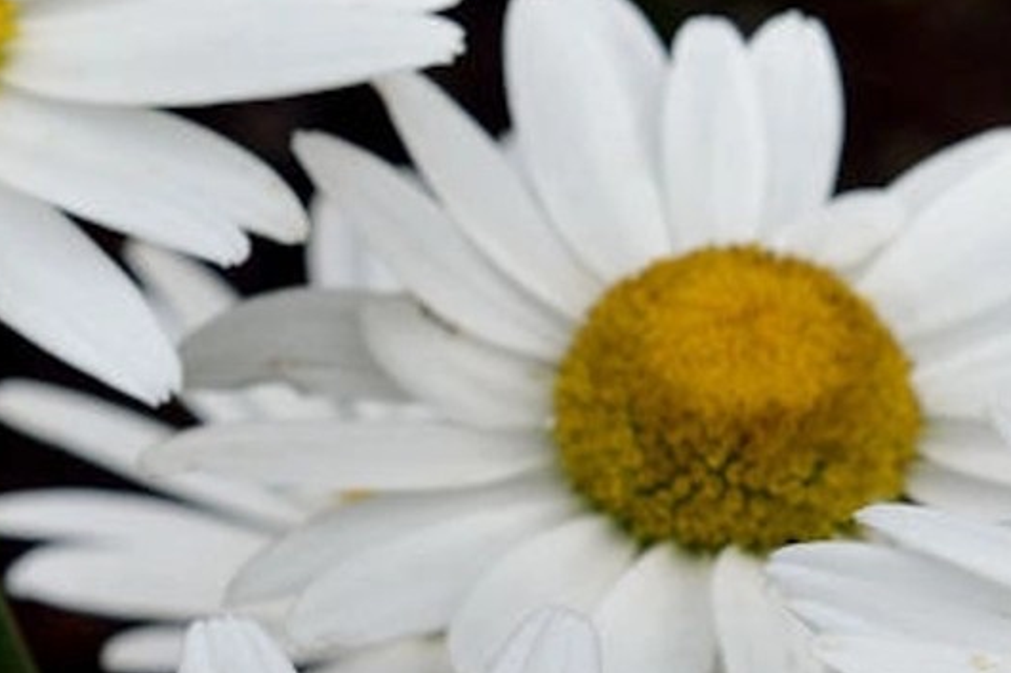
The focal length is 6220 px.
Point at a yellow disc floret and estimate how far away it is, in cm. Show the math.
Position in the image: (733, 405)
Edge pixels: (552, 401), (918, 407)
Apparent span = √((918 − 552)² + (407 − 401)²) = 366 px
Real span ≈ 2.6 cm
Depth = focal length × real span / apparent span = 6220 × 2.6 / 366 = 44.2 cm
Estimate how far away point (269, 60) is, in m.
0.422
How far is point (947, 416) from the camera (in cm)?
44.4
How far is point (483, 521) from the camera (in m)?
0.441
